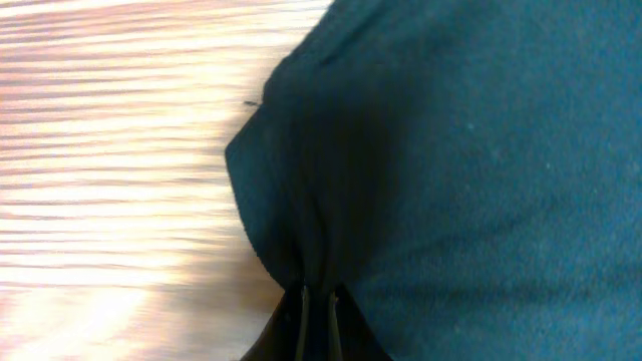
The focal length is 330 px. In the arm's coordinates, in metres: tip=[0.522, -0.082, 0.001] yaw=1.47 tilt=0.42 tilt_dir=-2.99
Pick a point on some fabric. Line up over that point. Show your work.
Fabric: at (433, 154)
Going straight down, the gripper lands at: (321, 289)
Offset right in the image: about 0.032 m
Offset up in the image: about 0.041 m
Image right, in the arm's axes = (cos(yaw), sin(yaw)) = (cos(1.47), sin(1.47)) = (0.101, 0.995)
Image up, in the arm's axes = (-sin(yaw), cos(yaw)) = (-0.995, 0.101)
Move = offset right * image right + offset up * image up = 0.032 * (0.101, 0.995) + 0.041 * (-0.995, 0.101) = (-0.038, 0.036) m
Goal = tip + move = (0.522, -0.082) + (-0.038, 0.036) = (0.484, -0.046) m
Distance to move = sqrt((-0.038)^2 + 0.036^2) = 0.052 m
Lined up before moving (within 0.02 m)? 0.052 >= 0.02, so no
